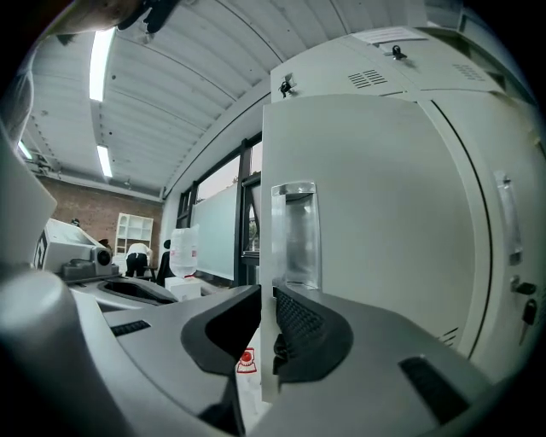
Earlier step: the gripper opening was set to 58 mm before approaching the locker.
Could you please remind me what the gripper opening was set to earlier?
The gripper opening was set to 58 mm.
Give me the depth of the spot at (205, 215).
6.8 feet
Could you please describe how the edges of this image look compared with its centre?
The corners are dark and the view is curved, as with a wide-angle fisheye lens.
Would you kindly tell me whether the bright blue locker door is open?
It's open, but pale grey-white, not blue.
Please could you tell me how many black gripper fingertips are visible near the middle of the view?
Two fingertips
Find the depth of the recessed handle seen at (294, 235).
0.4 feet
